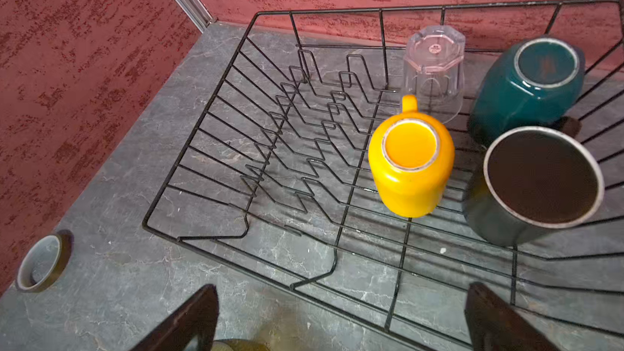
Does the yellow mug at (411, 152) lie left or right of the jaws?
right

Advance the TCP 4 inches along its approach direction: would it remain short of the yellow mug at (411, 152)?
Yes.

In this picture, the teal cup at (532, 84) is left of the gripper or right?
right

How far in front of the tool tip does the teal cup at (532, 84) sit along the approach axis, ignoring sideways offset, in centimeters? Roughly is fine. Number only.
15

